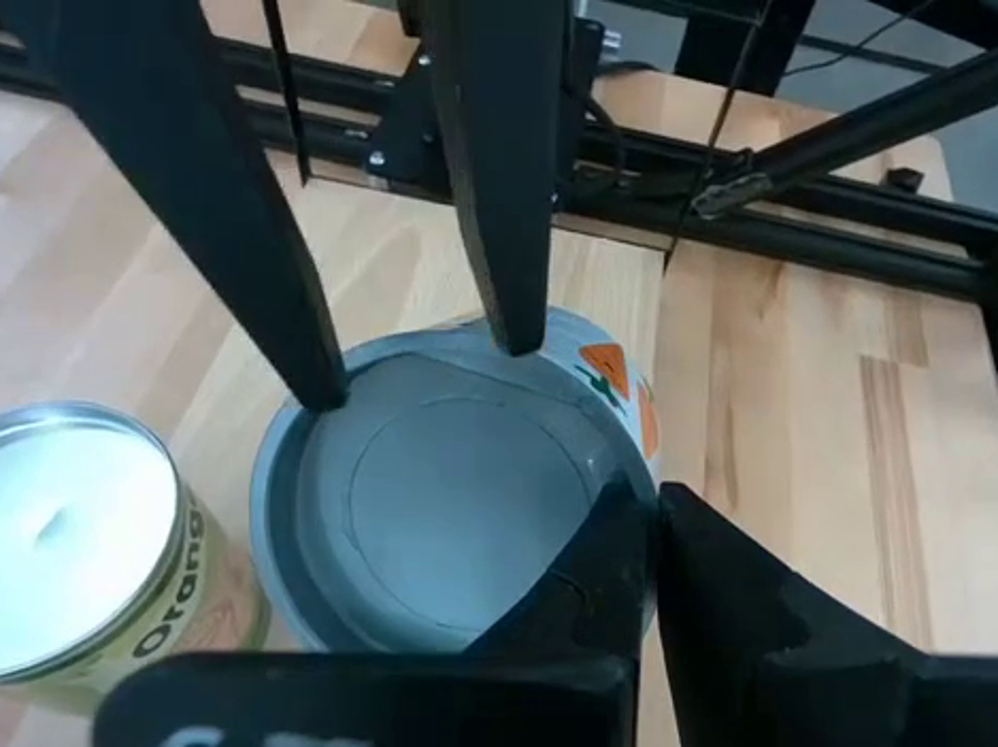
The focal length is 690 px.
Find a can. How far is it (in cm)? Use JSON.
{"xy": [73, 575], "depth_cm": 16.3}
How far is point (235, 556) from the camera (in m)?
0.225
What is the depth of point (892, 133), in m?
0.369
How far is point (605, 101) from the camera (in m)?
0.518
